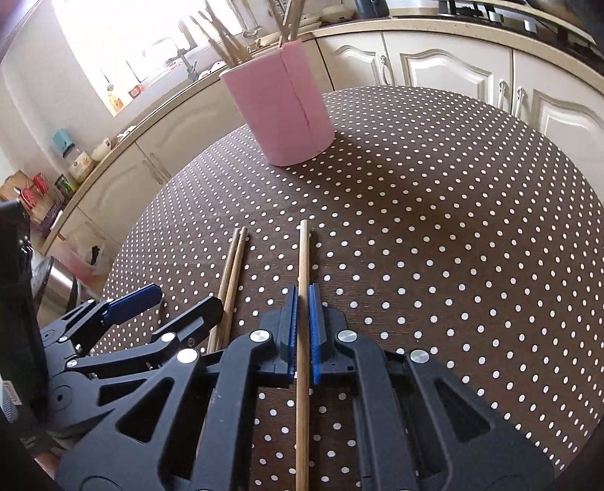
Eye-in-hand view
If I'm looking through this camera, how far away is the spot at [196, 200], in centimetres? 25.7 centimetres.
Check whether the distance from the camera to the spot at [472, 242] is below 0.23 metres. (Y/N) Y.
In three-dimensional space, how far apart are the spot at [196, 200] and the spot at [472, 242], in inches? 10.8 inches.
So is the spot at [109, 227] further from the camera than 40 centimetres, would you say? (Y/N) Y.
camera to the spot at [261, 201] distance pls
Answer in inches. 8.1 inches.
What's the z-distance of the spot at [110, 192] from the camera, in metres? 0.743 metres.
